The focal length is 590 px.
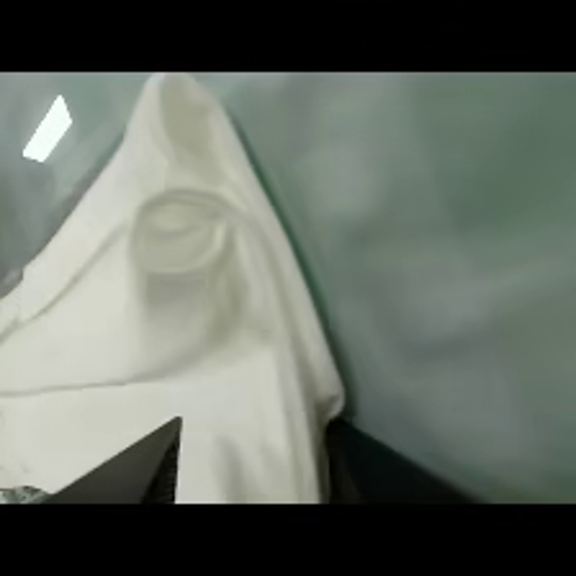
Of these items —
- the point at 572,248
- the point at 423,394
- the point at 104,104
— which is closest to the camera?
the point at 572,248

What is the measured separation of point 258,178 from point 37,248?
20.5 centimetres

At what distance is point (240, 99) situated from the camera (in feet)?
0.511

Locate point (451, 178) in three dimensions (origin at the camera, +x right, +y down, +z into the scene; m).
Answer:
(0.040, -0.028, 0.116)

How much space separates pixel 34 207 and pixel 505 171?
25.8cm

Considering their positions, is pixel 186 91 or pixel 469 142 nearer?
pixel 469 142

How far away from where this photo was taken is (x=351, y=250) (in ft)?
0.475

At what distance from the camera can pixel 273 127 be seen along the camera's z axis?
0.492ft

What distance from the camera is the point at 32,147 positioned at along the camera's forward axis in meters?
0.280

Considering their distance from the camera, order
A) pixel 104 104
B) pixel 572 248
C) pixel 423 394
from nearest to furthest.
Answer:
pixel 572 248 → pixel 423 394 → pixel 104 104

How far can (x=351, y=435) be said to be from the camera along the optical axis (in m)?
0.167

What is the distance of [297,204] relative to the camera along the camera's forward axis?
15.4 cm

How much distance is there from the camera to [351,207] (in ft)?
0.458

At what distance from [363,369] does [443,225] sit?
49mm

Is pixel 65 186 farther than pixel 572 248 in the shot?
Yes

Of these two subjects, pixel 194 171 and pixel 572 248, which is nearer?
pixel 572 248

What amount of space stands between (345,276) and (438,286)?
27 mm

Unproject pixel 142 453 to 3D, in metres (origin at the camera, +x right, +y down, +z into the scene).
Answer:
(-0.029, 0.036, 0.160)

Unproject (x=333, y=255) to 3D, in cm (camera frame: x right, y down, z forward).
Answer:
(2.1, -1.6, 15.1)

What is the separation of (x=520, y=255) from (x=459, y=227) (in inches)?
0.53

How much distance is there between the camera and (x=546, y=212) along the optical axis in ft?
0.343

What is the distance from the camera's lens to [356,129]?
130 mm

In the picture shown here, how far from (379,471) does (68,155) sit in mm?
186
